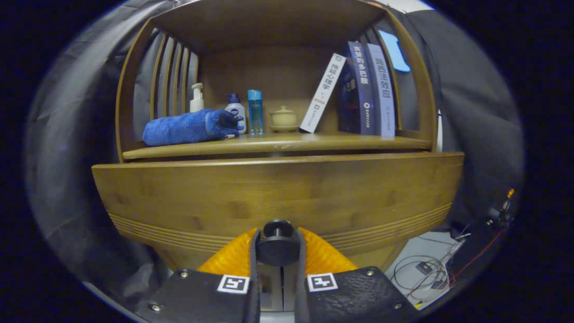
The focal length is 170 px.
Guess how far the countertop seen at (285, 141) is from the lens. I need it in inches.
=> around 8.0 in
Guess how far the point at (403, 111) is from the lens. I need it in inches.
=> around 24.1 in
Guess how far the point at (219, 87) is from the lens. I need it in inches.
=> around 19.7 in
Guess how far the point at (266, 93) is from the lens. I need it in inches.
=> around 20.4 in
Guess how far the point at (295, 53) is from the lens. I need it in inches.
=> around 19.2 in
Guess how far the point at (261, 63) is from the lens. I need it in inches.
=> around 19.3 in
